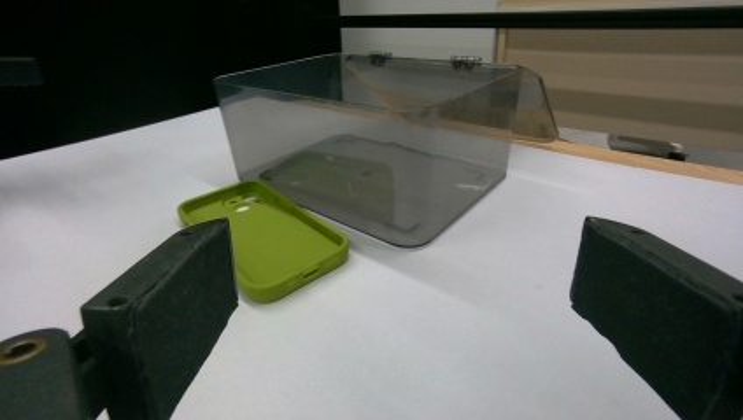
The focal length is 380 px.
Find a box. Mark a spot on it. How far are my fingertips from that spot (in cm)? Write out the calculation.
Where the fingertips would meet: at (400, 238), depth ≈ 11.2 cm
Box: at (377, 142), depth ≈ 23.7 cm
Ahead = object depth - fingertip depth = 23.7 - 11.2 = 12.5 cm
Right of the fingertips ≈ -0.4 cm
Down from the fingertips ≈ -5.1 cm
Distance = √(ahead² + right² + down²) = √(12.5² + (-0.4)² + (-5.1)²) = 13.5 cm
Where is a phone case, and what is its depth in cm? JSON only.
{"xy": [267, 237], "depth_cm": 28.7}
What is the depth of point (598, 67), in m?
1.226
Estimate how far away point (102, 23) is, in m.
0.985
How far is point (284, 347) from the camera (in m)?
0.199
